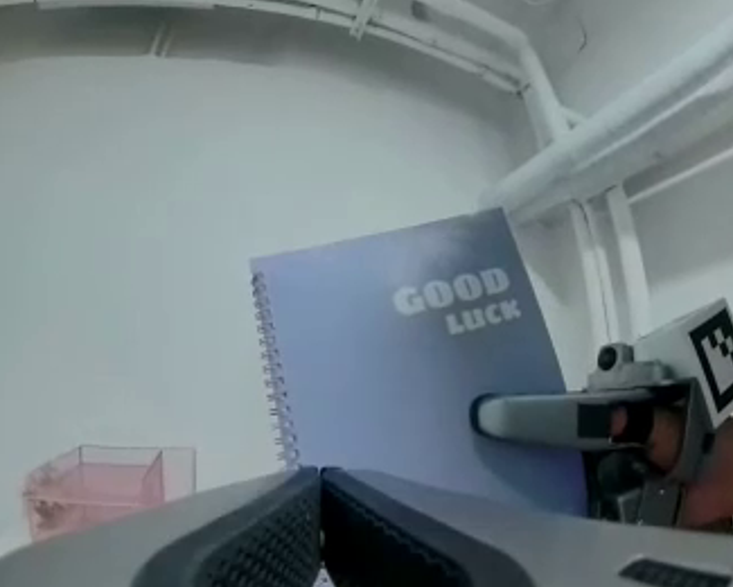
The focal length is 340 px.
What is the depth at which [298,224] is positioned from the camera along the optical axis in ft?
4.028

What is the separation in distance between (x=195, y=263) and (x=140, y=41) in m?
1.276

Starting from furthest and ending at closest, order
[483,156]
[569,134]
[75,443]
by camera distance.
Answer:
[483,156], [569,134], [75,443]

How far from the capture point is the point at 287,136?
1.322 m

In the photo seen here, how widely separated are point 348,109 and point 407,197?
20.09 inches

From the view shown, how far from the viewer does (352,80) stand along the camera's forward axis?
1565 mm

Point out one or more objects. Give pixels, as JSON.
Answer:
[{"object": "see-through pink box", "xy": [111, 484]}]

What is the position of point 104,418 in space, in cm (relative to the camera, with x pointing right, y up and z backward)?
(-75.8, -37.3, -78.6)

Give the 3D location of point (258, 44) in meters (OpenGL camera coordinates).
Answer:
(-0.502, 1.262, -1.435)

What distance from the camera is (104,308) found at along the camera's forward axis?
0.880 metres

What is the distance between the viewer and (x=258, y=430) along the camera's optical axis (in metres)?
0.975

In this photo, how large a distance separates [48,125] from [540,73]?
2.138 m

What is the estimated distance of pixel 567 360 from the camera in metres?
1.613

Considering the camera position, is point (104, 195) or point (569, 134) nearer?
point (104, 195)

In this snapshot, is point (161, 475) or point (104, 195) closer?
point (161, 475)

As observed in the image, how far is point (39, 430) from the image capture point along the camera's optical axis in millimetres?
692

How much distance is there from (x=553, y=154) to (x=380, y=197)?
75.4 cm

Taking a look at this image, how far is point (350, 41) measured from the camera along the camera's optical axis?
5.455 feet
